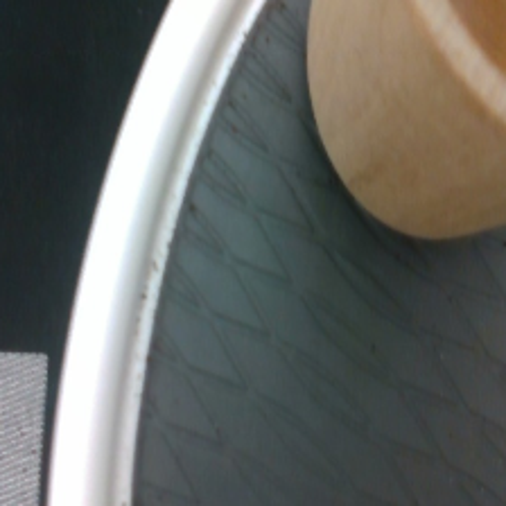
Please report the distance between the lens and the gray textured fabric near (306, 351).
About 0.134 m.
